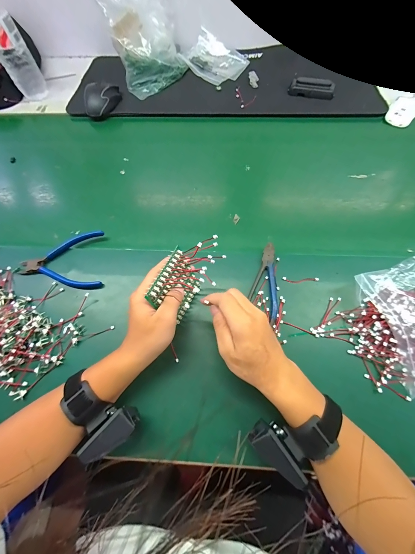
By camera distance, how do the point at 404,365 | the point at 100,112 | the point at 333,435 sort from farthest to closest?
the point at 100,112 → the point at 404,365 → the point at 333,435

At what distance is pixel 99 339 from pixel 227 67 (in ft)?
2.62

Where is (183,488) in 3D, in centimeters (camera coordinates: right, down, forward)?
(-5.0, 45.3, 50.3)

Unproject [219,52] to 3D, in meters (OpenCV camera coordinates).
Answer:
(0.036, -0.653, 0.685)

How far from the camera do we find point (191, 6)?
0.66m

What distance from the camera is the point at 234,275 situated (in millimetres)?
405

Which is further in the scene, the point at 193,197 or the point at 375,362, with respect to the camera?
the point at 193,197

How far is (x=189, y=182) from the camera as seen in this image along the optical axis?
585 millimetres

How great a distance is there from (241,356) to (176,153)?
48.7cm

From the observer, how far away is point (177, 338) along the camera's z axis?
1.172ft

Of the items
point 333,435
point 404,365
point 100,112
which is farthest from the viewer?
point 100,112

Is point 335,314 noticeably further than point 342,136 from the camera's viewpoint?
No

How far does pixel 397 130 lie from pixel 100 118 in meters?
0.71

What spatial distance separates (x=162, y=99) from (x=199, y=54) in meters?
0.22

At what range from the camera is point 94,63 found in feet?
2.36

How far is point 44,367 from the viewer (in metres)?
0.33

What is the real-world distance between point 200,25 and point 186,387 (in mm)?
959

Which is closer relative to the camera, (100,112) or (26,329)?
(26,329)

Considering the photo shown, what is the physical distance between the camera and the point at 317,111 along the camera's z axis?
0.59m

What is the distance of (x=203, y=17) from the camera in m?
0.68

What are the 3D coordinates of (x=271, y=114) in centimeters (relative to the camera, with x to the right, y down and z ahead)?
(15.9, -40.2, 58.4)

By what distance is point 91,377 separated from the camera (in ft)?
0.90

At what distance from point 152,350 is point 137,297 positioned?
6.7 cm
